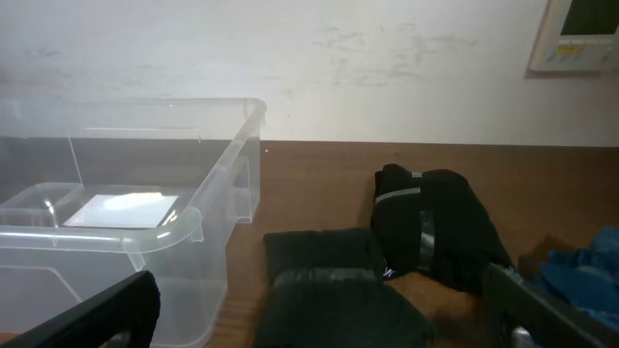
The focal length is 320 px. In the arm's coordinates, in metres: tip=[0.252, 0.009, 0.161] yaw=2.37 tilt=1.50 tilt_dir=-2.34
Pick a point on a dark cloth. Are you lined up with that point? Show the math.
Dark cloth: pixel (469, 247)
Going straight down, the gripper lands: below the picture
Error right in the picture ≈ 0.149 m
Error up in the picture ≈ 0.158 m
Picture right, in the arm's axes = (cos(yaw), sin(yaw)) = (cos(2.37), sin(2.37)) = (-0.717, 0.697)
Picture up, in the arm's axes = (-sin(yaw), cos(yaw)) = (-0.697, -0.717)
Move = error right × picture right + error up × picture up = 0.149 × (-0.717, 0.697) + 0.158 × (-0.697, -0.717) = (-0.217, -0.009) m
Target = tip + move = (0.252, 0.009) + (-0.217, -0.009) = (0.035, 0.000) m
Length of the move = √((-0.217)² + (-0.009)²) = 0.217 m
Lined up (within 0.02 m)? 0.217 ≥ 0.02, so no
